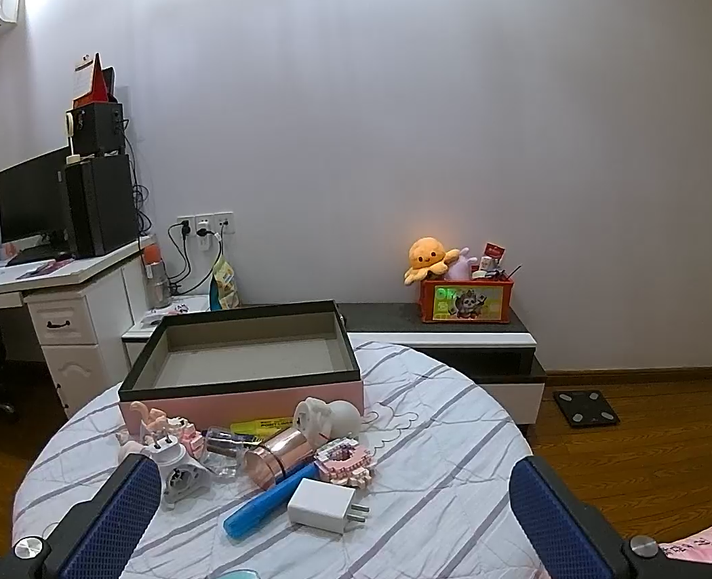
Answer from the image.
Which of these is closer to the viewer: the empty pink box near <239, 366> or pixel <15, 242>? Closer: the empty pink box near <239, 366>
Which of these is closer to the viewer: pixel <653, 358> or the blue pen near <266, 508>? Closer: the blue pen near <266, 508>
Which of these is closer to the viewer: pixel <378, 448> or pixel <679, 347>? Closer: pixel <378, 448>
Which of these is closer to the viewer: pixel <262, 527> or pixel <559, 163>? Closer: pixel <262, 527>
Distance of pixel <575, 225> from the lens? Looks like 1.55m.
